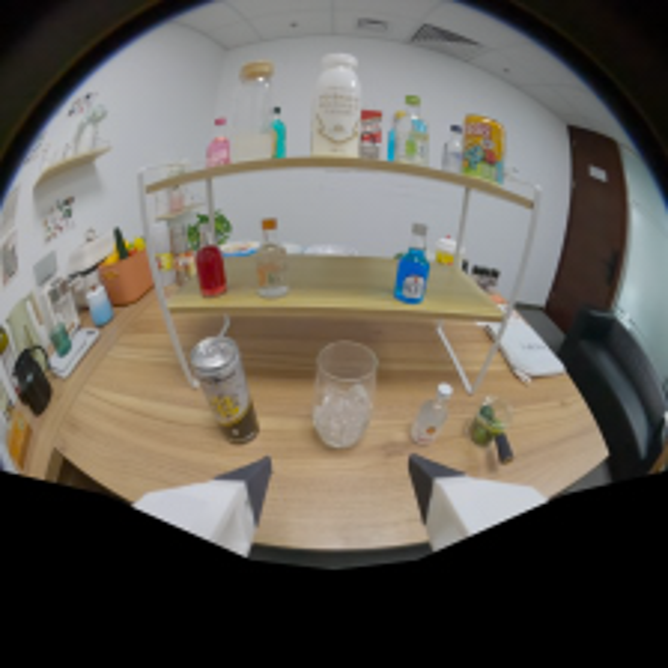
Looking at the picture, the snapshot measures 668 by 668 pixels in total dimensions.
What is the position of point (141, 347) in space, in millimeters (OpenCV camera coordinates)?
(-430, 26, 465)

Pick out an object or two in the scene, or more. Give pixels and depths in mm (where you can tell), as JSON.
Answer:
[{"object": "orange pot", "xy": [129, 275], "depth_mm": 580}, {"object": "clear glass", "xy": [344, 395]}, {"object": "open drink can", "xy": [225, 392], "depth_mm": 255}, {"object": "red bottle", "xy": [213, 269], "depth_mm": 297}, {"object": "two-level wooden shelf", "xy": [335, 284], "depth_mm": 355}, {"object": "wooden table", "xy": [135, 418], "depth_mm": 317}]

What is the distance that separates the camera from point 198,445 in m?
0.304

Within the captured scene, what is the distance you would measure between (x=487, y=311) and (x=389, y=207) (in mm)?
1841

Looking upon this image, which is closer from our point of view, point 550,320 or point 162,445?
point 162,445

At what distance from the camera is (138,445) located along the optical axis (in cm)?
27.9

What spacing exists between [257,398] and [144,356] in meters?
0.293

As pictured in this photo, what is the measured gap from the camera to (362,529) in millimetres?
230

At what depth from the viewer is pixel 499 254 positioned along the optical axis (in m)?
2.036

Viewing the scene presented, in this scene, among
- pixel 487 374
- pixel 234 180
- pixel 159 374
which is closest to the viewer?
pixel 159 374

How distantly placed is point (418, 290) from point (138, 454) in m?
0.454

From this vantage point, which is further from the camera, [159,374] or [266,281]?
[159,374]

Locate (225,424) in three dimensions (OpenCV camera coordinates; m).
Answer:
(-0.133, 0.109, 0.285)

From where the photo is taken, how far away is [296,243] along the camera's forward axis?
80.09 inches

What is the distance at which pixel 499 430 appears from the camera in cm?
28.4

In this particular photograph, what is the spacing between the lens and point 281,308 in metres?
0.304

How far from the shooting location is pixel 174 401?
0.363 meters

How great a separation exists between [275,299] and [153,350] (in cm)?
35.8
